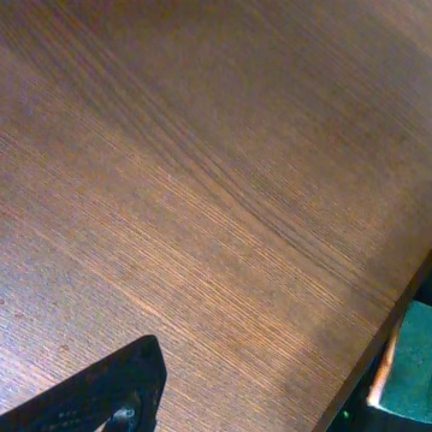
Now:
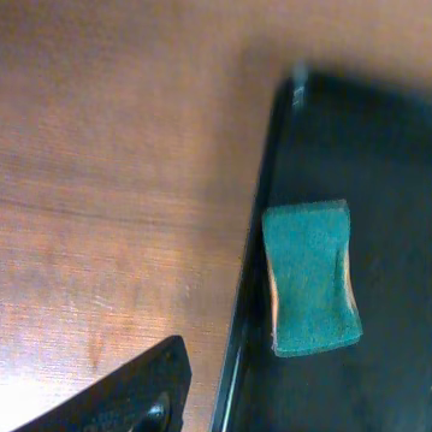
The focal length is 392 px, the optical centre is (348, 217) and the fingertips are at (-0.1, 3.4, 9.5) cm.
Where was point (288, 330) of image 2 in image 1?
[393, 392]
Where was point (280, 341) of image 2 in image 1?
[383, 398]
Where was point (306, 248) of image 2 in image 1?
[427, 339]
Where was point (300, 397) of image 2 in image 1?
out of view
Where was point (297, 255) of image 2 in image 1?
[419, 341]
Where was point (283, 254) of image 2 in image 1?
[410, 335]
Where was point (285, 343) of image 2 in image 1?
[386, 403]
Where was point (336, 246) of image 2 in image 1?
out of view
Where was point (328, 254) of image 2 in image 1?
out of view
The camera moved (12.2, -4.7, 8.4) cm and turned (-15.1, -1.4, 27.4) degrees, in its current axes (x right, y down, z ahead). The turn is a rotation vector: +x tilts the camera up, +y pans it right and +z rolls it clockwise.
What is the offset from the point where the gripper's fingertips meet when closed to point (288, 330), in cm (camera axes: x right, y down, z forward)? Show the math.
Match in image 1: (393, 392)
Lens distortion: small
Corrected for the turn = (393, 392) rotated by (15.1, 1.4, -27.4) degrees = (447, 244)
Parallax in x = 447 - 288 = 159 px
Pixels from centre = 447 - 348 = 99 px
Depth = (focal length × move right - pixels from centre × move ahead) / parallax = (392 × 12.2 - 99 × 8.4) / 159 = (4782.4 - 831.6) / 159 = 3950.8 / 159 = 24.8 cm
Right of the camera = (x - centre x) × depth / focal length = (288 - 348) × 24.8 / 392 = -3.8 cm
Down from the camera = (y - centre y) × depth / focal length = (330 - 217) × 24.8 / 392 = 7.1 cm
From the fingertips = (right, down, depth) - fingertips = (-3.8, 7.1, 24.8) - (-0.1, 3.4, 9.5) = (-3.7, 3.7, 15.3) cm
Between the fingers? no
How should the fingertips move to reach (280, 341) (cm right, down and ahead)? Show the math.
Match in image 1: (383, 398)
Lens distortion: small
Corrected for the turn = (383, 398) rotated by (15.1, 1.4, -27.4) degrees = (440, 253)
Parallax in x = 440 - 280 = 160 px
Pixels from centre = 440 - 348 = 92 px
Depth = (focal length × move right - pixels from centre × move ahead) / parallax = (392 × 12.2 - 92 × 8.4) / 160 = (4782.4 - 772.8) / 160 = 4009.6 / 160 = 25.1 cm
Right of the camera = (x - centre x) × depth / focal length = (280 - 348) × 25.1 / 392 = -4.4 cm
Down from the camera = (y - centre y) × depth / focal length = (341 - 217) × 25.1 / 392 = 7.9 cm
From the fingertips = (right, down, depth) - fingertips = (-4.4, 7.9, 25.1) - (-0.1, 3.4, 9.5) = (-4.3, 4.5, 15.6) cm
Between the fingers? no
